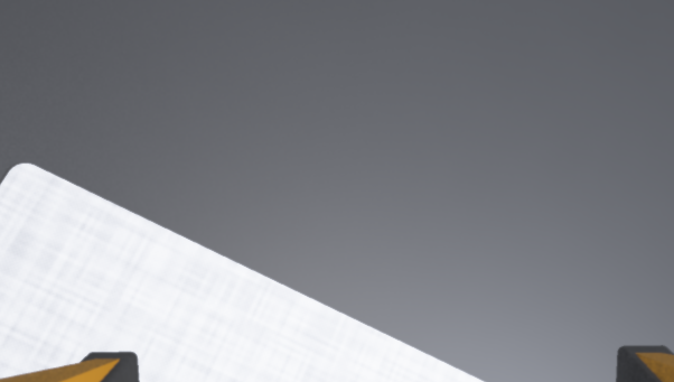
the surface at (x=423, y=142) camera distance - 44.9 cm
direct distance the surface at (x=230, y=120)–the surface at (x=27, y=2) - 13.1 cm
camera depth of the surface at (x=227, y=240) - 40.8 cm
the surface at (x=132, y=263) depth estimate - 39.1 cm
camera range to the surface at (x=230, y=120) - 42.4 cm
depth to the surface at (x=95, y=67) - 41.3 cm
the surface at (x=27, y=2) range from camera - 41.2 cm
real distance the surface at (x=423, y=142) to the surface at (x=132, y=263) - 19.1 cm
